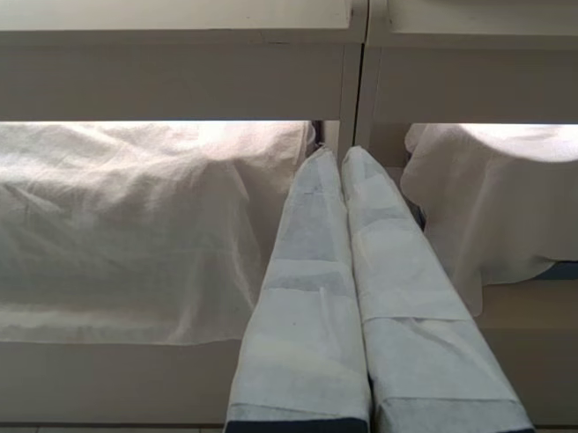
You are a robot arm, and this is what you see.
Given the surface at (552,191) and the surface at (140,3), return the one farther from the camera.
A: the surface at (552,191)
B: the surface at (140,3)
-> A
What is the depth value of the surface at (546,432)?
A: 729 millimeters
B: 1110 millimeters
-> B
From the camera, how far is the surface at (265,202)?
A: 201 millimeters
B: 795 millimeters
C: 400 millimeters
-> B
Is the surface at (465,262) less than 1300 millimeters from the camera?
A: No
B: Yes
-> B
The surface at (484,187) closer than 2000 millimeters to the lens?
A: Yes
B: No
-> A
